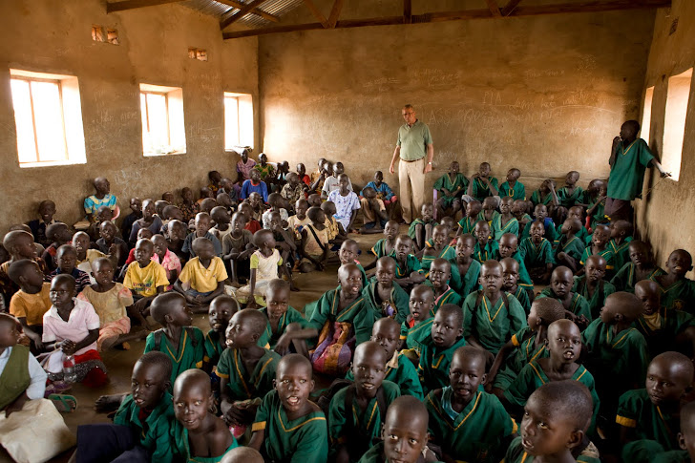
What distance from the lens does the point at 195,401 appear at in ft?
6.70

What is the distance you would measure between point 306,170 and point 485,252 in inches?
233

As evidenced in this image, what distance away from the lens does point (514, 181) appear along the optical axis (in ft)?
27.2

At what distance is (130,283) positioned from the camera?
4352mm

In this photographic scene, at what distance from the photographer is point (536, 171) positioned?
8.64 m

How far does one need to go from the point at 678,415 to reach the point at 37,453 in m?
3.13

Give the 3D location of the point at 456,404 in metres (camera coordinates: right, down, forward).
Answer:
(0.53, 0.84, 2.38)

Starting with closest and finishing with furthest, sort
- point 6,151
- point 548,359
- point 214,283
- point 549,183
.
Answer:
point 548,359 → point 214,283 → point 6,151 → point 549,183

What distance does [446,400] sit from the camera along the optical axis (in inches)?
94.8

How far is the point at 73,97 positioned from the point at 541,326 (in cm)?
646

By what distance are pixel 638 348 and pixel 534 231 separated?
2630 millimetres

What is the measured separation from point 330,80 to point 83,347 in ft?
24.6

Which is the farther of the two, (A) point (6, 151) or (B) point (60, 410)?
(A) point (6, 151)

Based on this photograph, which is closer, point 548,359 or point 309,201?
point 548,359

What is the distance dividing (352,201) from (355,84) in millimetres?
3154

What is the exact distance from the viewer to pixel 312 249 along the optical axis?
20.6 ft

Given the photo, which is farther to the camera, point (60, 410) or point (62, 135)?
point (62, 135)

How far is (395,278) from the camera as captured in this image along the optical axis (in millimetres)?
4504

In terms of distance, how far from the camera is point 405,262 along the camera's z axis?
15.1 feet

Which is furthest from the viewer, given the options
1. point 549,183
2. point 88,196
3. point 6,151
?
point 549,183

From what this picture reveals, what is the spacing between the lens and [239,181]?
980cm

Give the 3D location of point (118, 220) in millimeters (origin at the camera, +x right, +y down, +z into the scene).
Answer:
(-3404, -156, 7309)

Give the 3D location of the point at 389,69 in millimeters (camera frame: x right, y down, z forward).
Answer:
(783, -3061, 9258)
